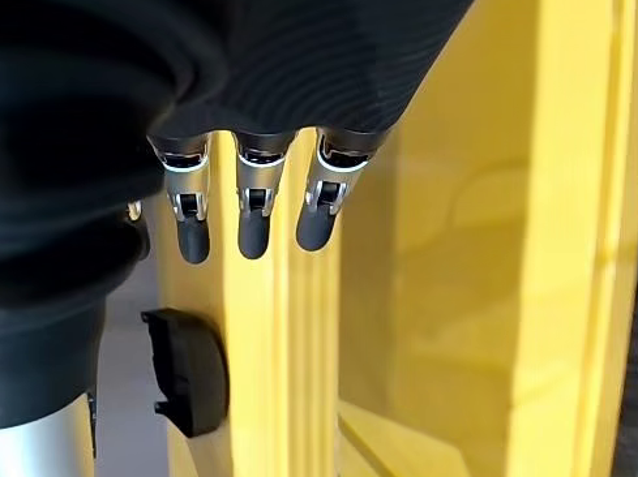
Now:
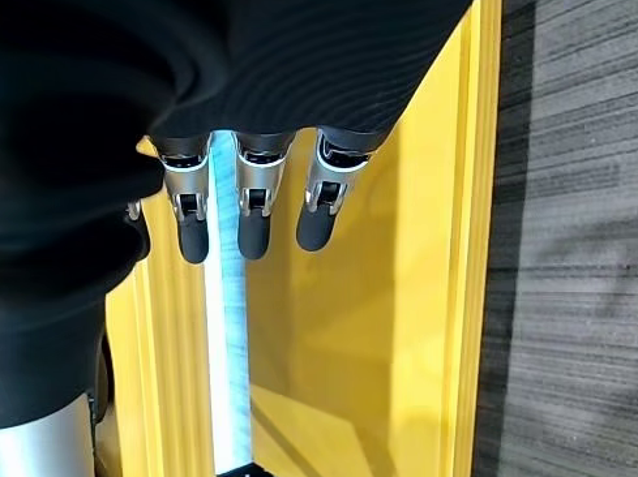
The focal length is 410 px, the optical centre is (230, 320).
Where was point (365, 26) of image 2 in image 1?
on the gripper
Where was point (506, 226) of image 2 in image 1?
out of view
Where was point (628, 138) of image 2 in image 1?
out of view
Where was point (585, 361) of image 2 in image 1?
out of view
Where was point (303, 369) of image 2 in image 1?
[402, 387]
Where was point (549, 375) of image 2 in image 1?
out of view
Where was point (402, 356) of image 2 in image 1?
[526, 380]
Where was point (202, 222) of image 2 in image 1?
on the gripper
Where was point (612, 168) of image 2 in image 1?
out of view
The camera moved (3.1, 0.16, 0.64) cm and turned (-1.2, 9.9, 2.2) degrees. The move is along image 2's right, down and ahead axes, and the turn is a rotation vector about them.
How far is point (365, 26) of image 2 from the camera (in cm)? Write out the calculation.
Same point in image 1: it moves with the camera, so can't triangulate
Estimated depth ~ 5.6 cm
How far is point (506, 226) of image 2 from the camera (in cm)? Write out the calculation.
Same point in image 1: out of view, so can't triangulate
Estimated depth ~ 45.8 cm
